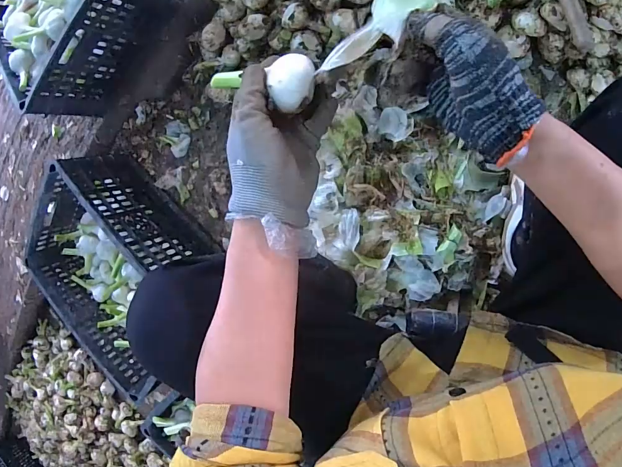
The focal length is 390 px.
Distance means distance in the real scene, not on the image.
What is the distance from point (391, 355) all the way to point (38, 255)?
0.821 meters

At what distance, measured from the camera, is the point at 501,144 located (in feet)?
0.742

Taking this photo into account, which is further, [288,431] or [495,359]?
[495,359]

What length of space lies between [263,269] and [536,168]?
20.5 centimetres

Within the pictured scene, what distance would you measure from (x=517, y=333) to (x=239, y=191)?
28.2 cm

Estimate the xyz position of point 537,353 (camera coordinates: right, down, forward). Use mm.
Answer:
(211, 113, 307)

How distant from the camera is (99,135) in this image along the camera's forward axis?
791 mm

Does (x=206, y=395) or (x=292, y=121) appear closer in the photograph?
(x=206, y=395)

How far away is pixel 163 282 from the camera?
32.8 cm

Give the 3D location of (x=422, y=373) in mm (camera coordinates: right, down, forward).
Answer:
(104, 132, 339)

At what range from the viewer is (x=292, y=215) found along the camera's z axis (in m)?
0.292

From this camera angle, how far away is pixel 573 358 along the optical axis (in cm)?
29.3

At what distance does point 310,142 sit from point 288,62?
76 mm

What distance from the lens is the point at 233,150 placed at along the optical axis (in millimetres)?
279

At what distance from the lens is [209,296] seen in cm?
32.0

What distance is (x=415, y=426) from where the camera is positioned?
0.244 m

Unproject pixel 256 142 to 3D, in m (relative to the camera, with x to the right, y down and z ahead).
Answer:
(-0.040, -0.065, 0.271)

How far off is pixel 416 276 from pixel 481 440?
422 millimetres

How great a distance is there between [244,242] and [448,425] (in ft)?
0.655

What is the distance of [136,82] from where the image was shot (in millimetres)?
747
